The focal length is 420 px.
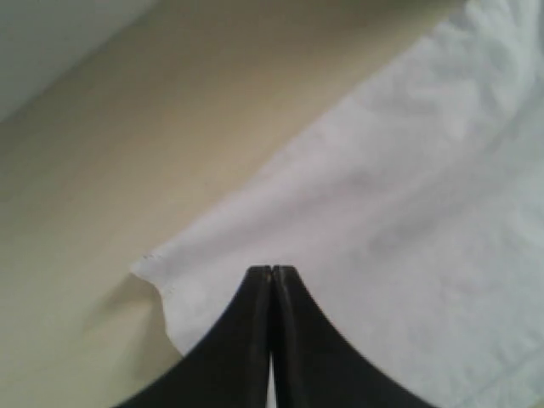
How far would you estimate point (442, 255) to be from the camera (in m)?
0.281

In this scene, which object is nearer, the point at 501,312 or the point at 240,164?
the point at 501,312

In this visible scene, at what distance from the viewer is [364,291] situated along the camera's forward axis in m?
0.286

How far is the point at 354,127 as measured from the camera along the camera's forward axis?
0.346 meters

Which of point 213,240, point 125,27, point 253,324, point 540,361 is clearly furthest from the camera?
point 125,27

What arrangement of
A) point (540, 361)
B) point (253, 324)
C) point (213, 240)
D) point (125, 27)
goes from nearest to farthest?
1. point (253, 324)
2. point (540, 361)
3. point (213, 240)
4. point (125, 27)

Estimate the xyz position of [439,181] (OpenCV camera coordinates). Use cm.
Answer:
(12.1, -0.3, 30.3)

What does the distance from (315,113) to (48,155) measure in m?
0.283

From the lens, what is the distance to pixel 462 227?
286mm

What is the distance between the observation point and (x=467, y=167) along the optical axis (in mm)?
303

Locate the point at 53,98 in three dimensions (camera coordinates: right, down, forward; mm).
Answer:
(-246, -99, 480)

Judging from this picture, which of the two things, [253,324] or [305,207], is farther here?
[305,207]

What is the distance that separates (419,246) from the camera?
28.8 centimetres

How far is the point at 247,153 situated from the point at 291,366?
0.304 m

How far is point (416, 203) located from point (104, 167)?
0.290 m

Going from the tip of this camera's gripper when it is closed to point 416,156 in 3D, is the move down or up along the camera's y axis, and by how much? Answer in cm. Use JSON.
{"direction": "up", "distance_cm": 5.3}

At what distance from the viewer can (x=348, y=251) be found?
0.988ft

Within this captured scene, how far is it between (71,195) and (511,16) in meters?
0.419

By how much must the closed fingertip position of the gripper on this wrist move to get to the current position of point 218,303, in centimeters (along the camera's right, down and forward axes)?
(-4.1, 5.6, 19.3)

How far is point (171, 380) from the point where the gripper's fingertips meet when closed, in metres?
0.057

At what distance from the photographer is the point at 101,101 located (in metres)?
0.455

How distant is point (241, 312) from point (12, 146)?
471 millimetres

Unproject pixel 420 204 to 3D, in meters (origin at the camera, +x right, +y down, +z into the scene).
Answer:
(0.107, 0.014, 0.299)

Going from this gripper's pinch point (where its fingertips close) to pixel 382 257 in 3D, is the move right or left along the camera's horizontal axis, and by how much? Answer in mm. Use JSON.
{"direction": "right", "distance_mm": 76}

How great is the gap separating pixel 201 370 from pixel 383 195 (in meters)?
0.261

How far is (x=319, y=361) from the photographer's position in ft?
0.235

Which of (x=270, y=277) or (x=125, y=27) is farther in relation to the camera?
(x=125, y=27)
